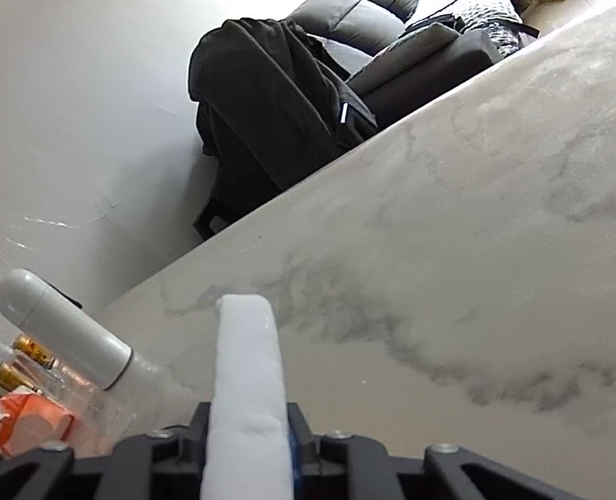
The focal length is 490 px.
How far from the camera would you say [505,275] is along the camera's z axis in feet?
0.75

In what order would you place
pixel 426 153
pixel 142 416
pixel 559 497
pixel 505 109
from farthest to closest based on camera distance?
pixel 142 416, pixel 426 153, pixel 505 109, pixel 559 497

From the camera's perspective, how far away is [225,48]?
1.06 metres

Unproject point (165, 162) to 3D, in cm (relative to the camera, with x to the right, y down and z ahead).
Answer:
(-39.0, -24.8, 130.2)

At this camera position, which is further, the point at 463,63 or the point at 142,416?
the point at 463,63

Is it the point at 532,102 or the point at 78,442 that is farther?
the point at 78,442

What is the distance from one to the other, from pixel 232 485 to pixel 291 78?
3.297ft

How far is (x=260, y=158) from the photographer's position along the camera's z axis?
1.06 meters

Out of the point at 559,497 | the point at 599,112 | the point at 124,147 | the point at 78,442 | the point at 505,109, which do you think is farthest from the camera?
the point at 124,147

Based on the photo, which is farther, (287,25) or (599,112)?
(287,25)

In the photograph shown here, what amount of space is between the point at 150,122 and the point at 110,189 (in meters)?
0.27

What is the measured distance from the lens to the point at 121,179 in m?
1.18

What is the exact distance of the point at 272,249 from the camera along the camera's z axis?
1.535ft

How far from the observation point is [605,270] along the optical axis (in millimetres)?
185

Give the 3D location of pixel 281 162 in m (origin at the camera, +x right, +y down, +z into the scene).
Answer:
(-0.055, -0.187, 1.035)

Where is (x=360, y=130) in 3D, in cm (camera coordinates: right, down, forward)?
(11.2, -24.9, 99.7)

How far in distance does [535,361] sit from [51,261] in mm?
1035

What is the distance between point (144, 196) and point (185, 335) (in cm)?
83.2

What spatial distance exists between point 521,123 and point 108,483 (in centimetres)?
32.4

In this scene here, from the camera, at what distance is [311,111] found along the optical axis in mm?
979

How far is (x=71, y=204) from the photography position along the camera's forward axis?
3.466 feet

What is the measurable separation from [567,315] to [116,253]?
1082mm

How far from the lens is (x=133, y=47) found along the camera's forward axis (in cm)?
135.7
